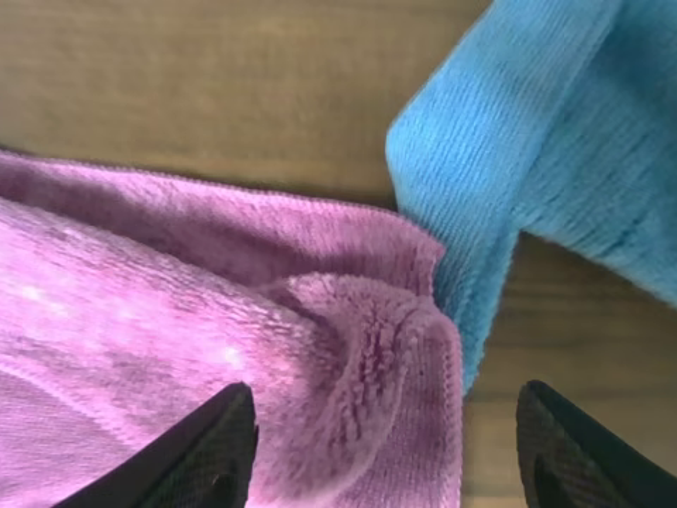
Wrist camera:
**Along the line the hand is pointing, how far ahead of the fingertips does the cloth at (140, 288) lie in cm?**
~4.7 centimetres

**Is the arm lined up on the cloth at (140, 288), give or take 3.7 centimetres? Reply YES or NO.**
NO

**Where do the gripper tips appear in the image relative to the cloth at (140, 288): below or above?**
below

